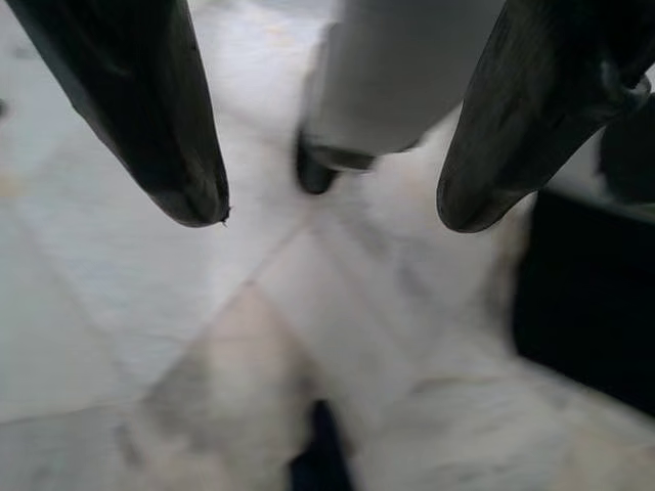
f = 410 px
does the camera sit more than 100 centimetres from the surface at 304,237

No

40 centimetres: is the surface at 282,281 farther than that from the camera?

Yes

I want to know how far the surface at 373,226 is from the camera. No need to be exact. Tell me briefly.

Around 63 centimetres.

